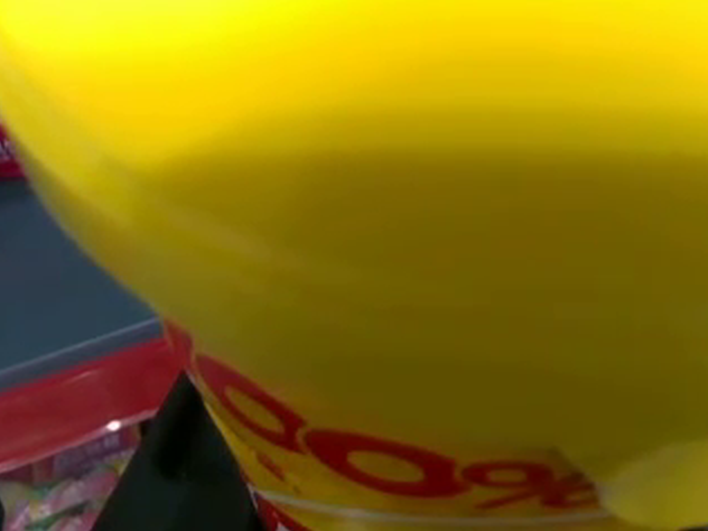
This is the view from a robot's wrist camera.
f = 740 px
Between the spot at pixel (39, 238) and the spot at pixel (97, 370), the lens is nearest to the spot at pixel (97, 370).
The vector from the spot at pixel (23, 498) to the spot at pixel (63, 482) has a length of 4.4 centimeters.
The distance between the lens and the spot at pixel (63, 482) is 72.1 centimeters.
Of the spot at pixel (108, 352) and the spot at pixel (23, 498), the more remote from the camera is the spot at pixel (23, 498).
